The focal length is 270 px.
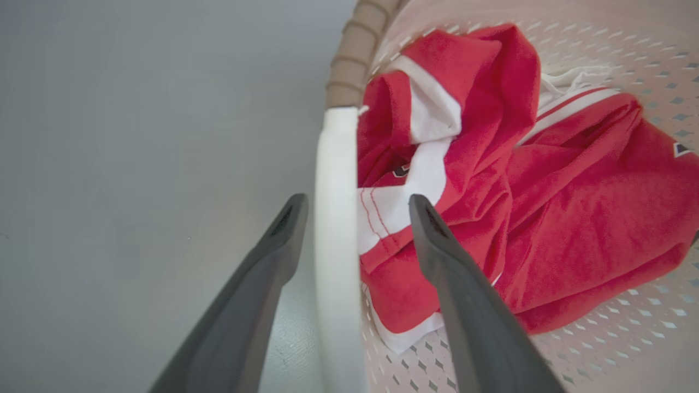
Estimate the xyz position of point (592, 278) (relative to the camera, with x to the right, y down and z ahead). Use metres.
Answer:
(0.155, 0.058, 0.161)

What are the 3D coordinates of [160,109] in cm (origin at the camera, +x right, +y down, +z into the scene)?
(-13.3, -5.6, 18.5)

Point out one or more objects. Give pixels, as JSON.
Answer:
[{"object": "white handle bar", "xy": [335, 228]}]

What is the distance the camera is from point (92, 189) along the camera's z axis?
0.597ft

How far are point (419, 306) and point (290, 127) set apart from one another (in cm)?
15.2

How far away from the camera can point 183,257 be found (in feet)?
0.656

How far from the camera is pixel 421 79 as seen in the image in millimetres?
102

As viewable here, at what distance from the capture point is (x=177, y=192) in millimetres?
194

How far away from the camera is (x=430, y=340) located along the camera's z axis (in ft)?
0.597

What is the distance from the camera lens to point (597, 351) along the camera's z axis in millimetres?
167

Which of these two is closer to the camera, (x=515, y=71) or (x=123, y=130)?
(x=515, y=71)

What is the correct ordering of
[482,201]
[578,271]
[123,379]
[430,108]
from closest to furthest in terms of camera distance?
[430,108] < [482,201] < [578,271] < [123,379]

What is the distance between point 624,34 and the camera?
0.145 metres

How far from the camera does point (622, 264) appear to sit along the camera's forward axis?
158 millimetres

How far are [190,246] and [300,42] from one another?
0.578 feet

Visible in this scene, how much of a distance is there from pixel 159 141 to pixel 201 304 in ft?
0.425

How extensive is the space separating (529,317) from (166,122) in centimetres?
28.8

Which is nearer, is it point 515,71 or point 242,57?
point 515,71
